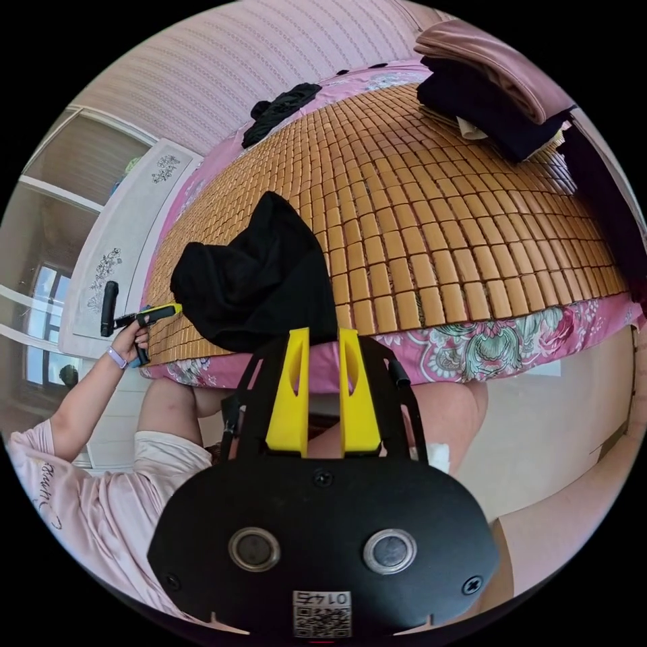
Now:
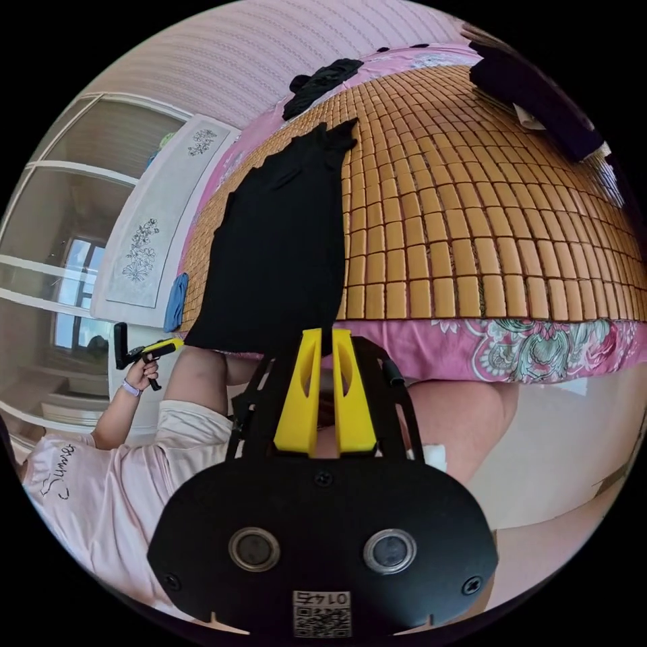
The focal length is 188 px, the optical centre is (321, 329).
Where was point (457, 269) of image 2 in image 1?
[395, 286]
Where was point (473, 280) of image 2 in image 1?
[410, 294]
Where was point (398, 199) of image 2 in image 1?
[341, 226]
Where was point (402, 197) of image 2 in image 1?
[344, 225]
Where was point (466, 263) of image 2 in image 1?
[402, 280]
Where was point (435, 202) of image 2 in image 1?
[374, 226]
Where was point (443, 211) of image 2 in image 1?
[381, 235]
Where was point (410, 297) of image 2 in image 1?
[354, 317]
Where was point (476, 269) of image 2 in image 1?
[413, 284]
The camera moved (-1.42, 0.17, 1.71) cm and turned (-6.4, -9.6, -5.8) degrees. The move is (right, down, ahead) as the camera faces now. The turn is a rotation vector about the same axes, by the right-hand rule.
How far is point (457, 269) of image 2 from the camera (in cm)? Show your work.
Same point in image 1: (395, 286)
Lens distortion: too large to triangulate
Depth by eye ≈ 13.1 cm
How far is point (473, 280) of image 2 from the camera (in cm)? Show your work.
Same point in image 1: (410, 294)
Lens distortion: too large to triangulate
Depth by eye ≈ 12.2 cm
